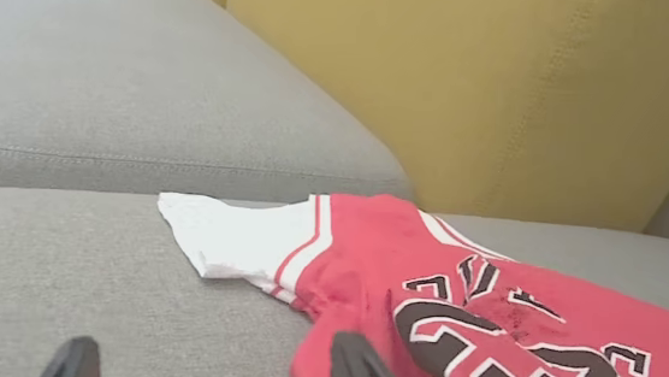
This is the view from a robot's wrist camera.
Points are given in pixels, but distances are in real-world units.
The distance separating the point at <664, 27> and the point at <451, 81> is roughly 0.218 m.
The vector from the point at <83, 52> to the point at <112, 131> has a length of 0.210 m.
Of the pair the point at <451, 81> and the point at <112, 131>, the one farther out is the point at <451, 81>.
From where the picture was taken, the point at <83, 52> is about 0.746 m away.
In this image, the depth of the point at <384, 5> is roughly 0.963 m.
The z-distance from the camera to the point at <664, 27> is 0.718 m.
